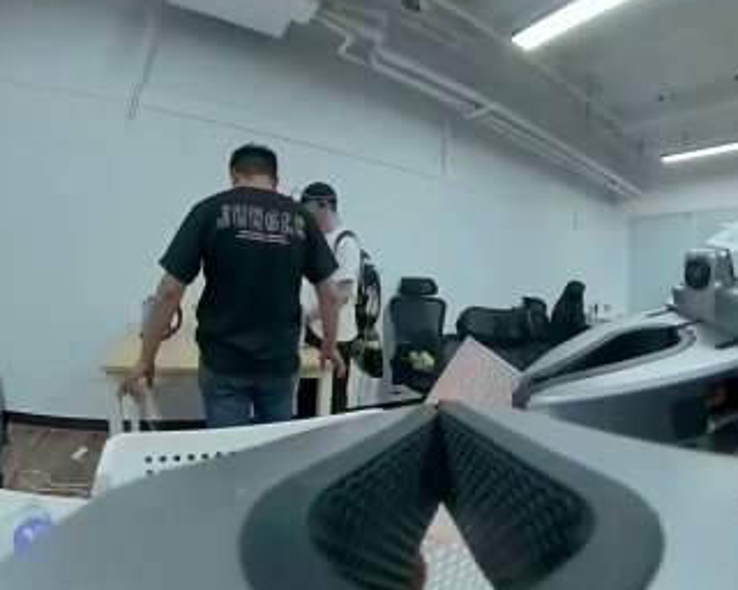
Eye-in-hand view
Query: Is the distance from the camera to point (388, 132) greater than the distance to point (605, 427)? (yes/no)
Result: yes
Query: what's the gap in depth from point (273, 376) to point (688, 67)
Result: 1.13 metres
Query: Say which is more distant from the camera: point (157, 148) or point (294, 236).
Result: point (157, 148)
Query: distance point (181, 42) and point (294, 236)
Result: 2.20 metres
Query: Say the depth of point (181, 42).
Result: 2.11 metres
